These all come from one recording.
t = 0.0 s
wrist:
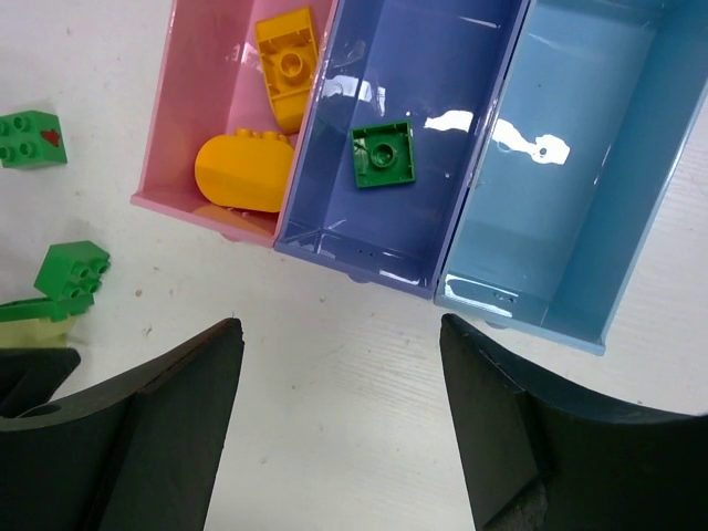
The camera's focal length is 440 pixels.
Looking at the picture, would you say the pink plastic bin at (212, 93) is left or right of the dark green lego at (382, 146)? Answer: left
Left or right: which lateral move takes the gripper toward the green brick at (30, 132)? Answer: left
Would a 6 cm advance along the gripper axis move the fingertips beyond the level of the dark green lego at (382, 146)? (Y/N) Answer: N.
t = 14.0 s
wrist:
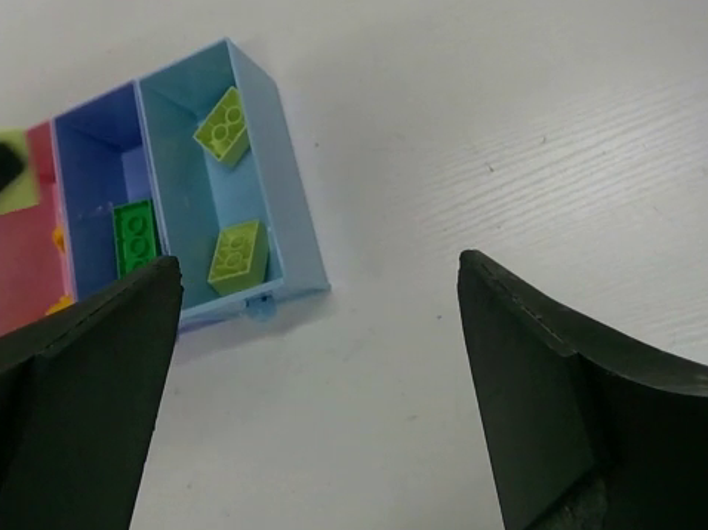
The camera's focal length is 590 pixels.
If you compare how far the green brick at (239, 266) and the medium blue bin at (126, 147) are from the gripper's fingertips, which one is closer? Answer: green brick
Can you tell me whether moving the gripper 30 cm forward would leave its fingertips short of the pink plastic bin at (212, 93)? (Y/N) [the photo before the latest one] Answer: N.
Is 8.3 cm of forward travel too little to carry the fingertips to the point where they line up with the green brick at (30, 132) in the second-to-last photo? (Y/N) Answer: Y.
